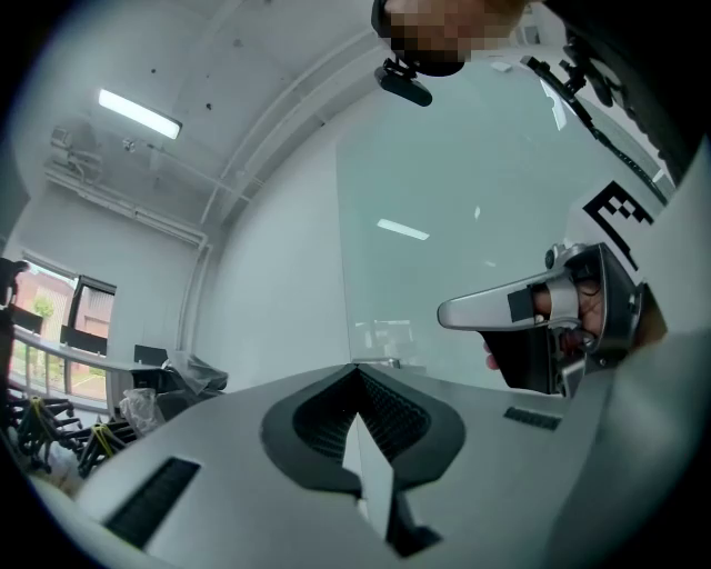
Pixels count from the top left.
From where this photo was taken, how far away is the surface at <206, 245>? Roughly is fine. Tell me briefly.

Relative to the camera, the surface at <206, 245> sits at a depth of 2.4 meters.

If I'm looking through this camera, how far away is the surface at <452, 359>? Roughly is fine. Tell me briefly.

The z-distance from the camera to the surface at <452, 359> is 0.3 meters.

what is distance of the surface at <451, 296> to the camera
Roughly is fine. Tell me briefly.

The range from the camera to the surface at <451, 296> is 0.4 meters.

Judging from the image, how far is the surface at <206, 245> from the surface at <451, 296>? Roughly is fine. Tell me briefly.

Going straight from the surface at <206, 245> to the surface at <451, 296> covers 3.7 meters.

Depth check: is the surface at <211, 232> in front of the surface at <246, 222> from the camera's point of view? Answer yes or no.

No.

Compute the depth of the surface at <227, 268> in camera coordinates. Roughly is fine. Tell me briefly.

The range from the camera to the surface at <227, 268> is 2.0 meters.

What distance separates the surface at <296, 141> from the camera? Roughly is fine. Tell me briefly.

The surface at <296, 141> sits 1.8 meters from the camera.

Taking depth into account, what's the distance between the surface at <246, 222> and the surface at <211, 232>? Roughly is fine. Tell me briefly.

The estimated distance from the surface at <211, 232> to the surface at <246, 222> is 1.4 meters.

